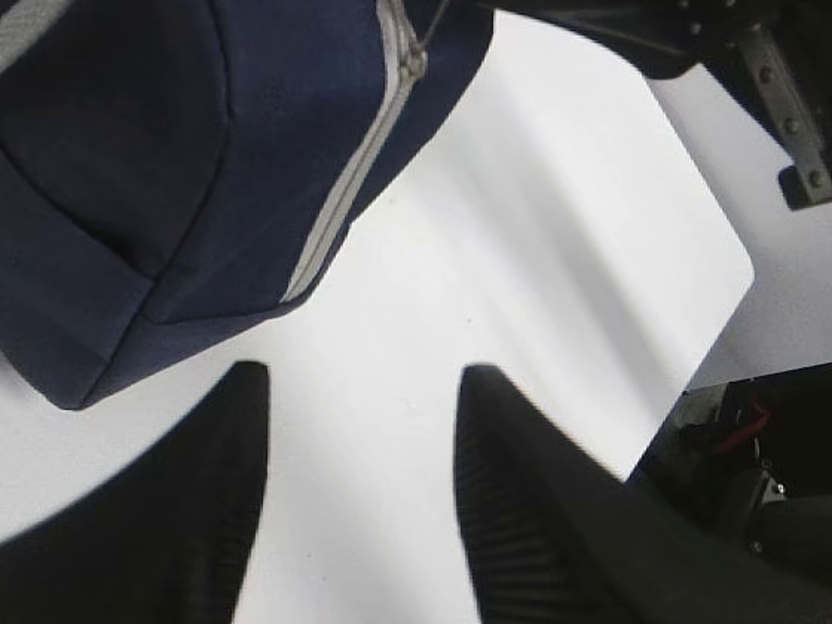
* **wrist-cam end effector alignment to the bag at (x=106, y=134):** Left: 7.2 cm, then up: 2.8 cm.
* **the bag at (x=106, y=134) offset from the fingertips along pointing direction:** 9.7 cm.
